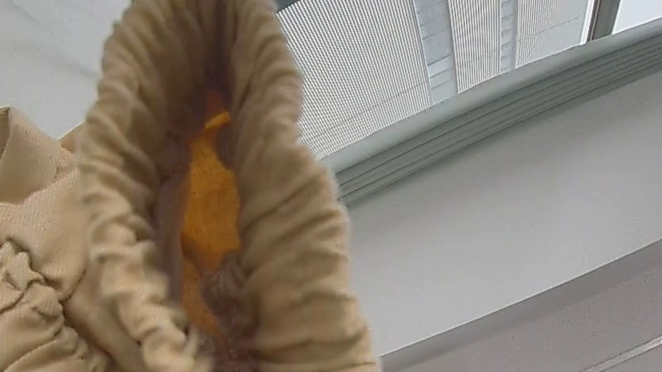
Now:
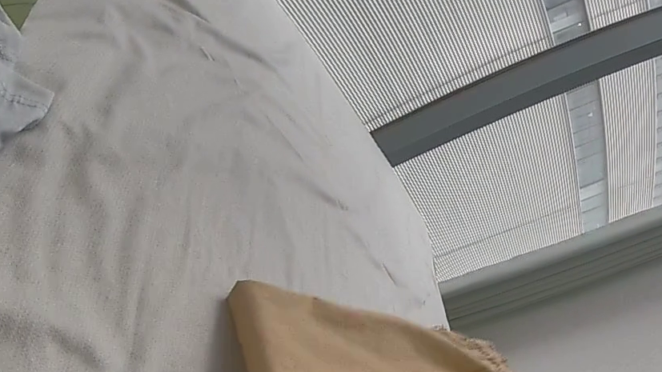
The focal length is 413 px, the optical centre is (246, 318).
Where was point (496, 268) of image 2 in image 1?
[348, 157]
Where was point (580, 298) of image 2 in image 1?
[440, 179]
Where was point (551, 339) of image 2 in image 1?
[414, 224]
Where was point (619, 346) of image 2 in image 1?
[486, 222]
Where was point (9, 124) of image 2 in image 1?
out of view
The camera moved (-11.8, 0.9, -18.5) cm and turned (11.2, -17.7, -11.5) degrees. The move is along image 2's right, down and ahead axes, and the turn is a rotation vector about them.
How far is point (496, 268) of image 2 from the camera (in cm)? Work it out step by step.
In image 1: (348, 157)
Lens distortion: too large to triangulate
Depth ≈ 171.9 cm
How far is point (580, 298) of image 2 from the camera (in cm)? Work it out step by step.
In image 1: (440, 179)
Lens distortion: too large to triangulate
Depth ≈ 166.6 cm
